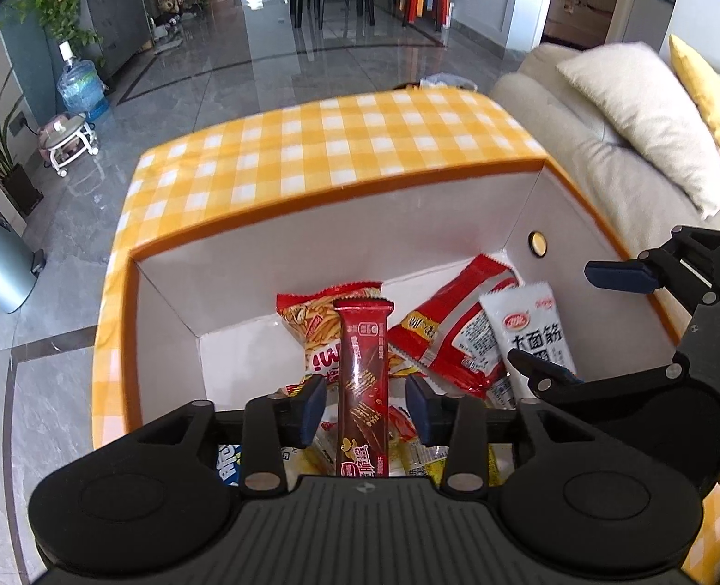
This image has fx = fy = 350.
From this vantage point, how far off is pixel [613, 304], in m? Tell me briefly.
It's roughly 0.195 m from the lens.
From this vantage point, how far off is pixel [192, 518], in m? Tell me briefly.
It's roughly 0.045 m from the lens.
From this vantage point, how far off is pixel [388, 40], in m? Tell me briefly.
It's roughly 1.820 m from the lens.
From this vantage point, how far off is pixel [142, 262], in m? Tell me briefly.
It's roughly 0.176 m from the lens.
From this vantage point, how far off is pixel [147, 451], in m? Tell me briefly.
It's roughly 0.061 m from the lens.
From this vantage point, how far off is pixel [314, 467], in m? Tell me briefly.
It's roughly 0.174 m from the lens.
How far away does pixel [540, 87] sit from the point where this was shot, in m? Tell me briefly.
Depth: 0.601 m.
